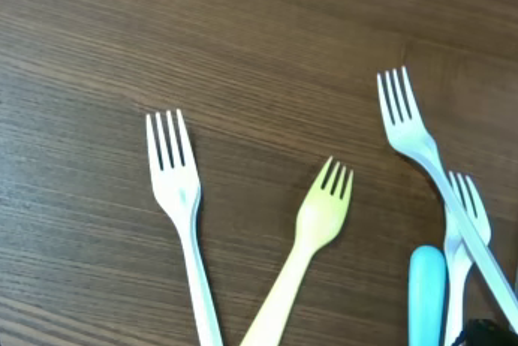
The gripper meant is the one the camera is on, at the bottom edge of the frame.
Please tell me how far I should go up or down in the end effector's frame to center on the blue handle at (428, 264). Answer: Down by 0.099m
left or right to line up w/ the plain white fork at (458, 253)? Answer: right
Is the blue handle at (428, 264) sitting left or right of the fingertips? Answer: right
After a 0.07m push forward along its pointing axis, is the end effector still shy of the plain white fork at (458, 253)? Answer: Yes
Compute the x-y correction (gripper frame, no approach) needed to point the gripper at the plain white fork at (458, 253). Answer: Right by 0.129m, then down by 0.093m
